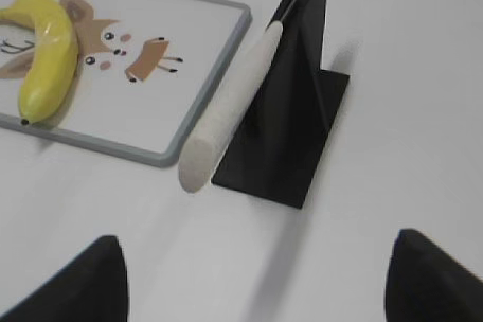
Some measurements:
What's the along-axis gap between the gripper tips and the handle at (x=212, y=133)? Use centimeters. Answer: 15.5 centimeters.
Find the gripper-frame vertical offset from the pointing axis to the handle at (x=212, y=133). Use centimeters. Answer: Down: 2.3 centimeters.
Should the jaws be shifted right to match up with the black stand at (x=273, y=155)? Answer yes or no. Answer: Yes.
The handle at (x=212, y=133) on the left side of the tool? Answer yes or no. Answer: Yes.
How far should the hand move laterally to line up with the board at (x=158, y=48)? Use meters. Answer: Left: 0.092 meters.
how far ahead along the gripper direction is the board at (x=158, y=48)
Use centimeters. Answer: 42.0 centimeters.
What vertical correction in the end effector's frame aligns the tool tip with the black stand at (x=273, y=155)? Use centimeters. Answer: Down: 8.3 centimeters.
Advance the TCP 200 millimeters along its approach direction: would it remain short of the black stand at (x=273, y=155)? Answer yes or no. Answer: Yes.
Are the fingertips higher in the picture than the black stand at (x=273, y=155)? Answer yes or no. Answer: No.
